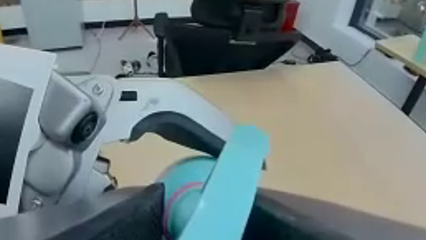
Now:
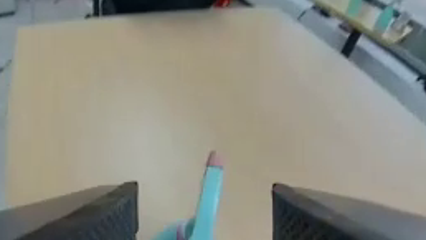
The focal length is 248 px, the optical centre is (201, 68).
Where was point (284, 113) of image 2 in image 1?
[347, 193]
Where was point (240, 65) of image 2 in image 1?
[304, 137]
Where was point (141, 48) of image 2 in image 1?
hidden
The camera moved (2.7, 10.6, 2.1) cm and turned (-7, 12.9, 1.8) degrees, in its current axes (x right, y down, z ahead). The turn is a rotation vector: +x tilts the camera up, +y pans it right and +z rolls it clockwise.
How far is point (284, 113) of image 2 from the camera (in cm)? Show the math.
Match in image 1: (347, 193)
Lens distortion: too large to triangulate
Depth by eye: about 55.7 cm
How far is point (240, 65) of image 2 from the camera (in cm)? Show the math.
Match in image 1: (304, 137)
Lens distortion: too large to triangulate
Depth by eye: about 67.5 cm
